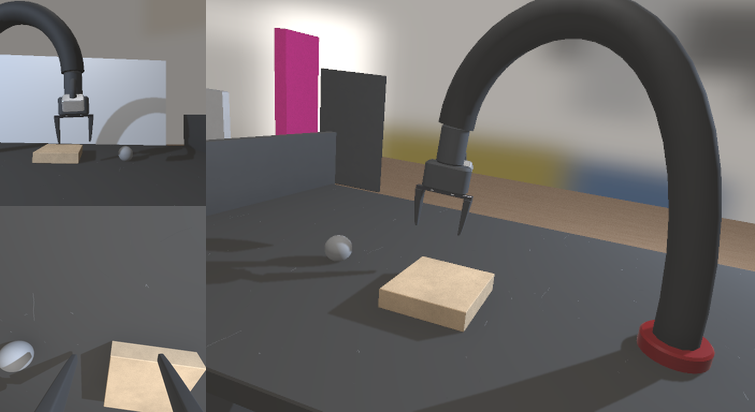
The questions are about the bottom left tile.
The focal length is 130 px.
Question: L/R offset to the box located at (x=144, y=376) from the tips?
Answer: Should be 3.9 centimeters right.

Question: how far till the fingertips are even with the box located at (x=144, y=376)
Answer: Roughly 3.6 centimeters.

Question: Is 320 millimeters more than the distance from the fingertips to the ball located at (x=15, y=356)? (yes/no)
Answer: yes

